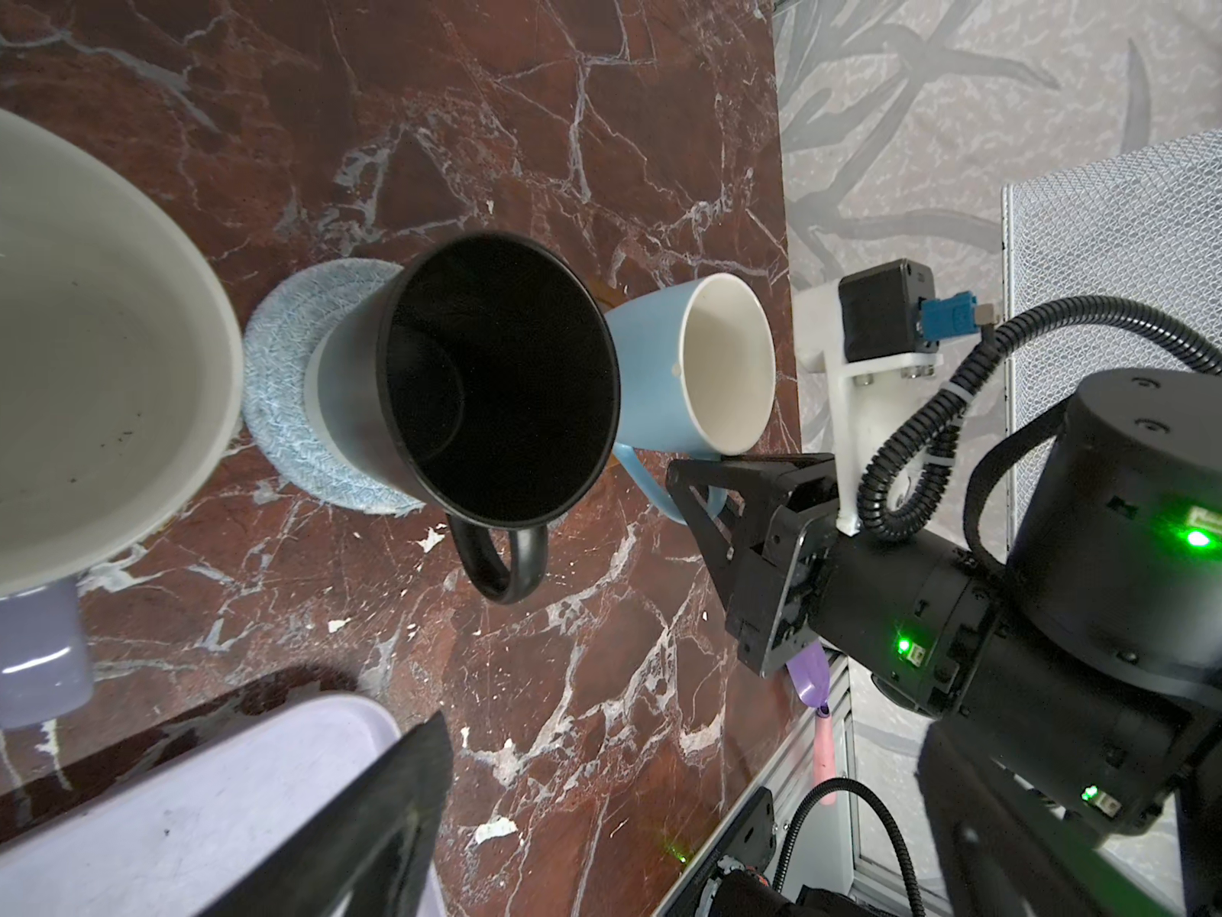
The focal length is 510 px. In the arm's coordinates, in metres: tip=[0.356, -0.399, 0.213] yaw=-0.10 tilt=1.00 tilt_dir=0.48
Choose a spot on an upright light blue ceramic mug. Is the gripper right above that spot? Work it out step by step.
Upright light blue ceramic mug: pixel (668, 372)
Spot straight below the gripper: (311, 591)
Error right in the image ≈ 0.105 m
Error up in the image ≈ 0.087 m
Image right, in the arm's axes = (cos(yaw), sin(yaw)) = (cos(-0.10), sin(-0.10)) = (0.995, -0.100)
Image up, in the arm's axes = (-sin(yaw), cos(yaw)) = (0.100, 0.995)
Move = error right · image right + error up · image up = 0.105 · (0.995, -0.100) + 0.087 · (0.100, 0.995) = (0.113, 0.076) m
Target = tip + move = (0.356, -0.399) + (0.113, 0.076) = (0.469, -0.323) m
Distance to move = √(0.113² + 0.076²) = 0.136 m
Lined up (within 0.02 m)? 0.136 ≥ 0.02, so no
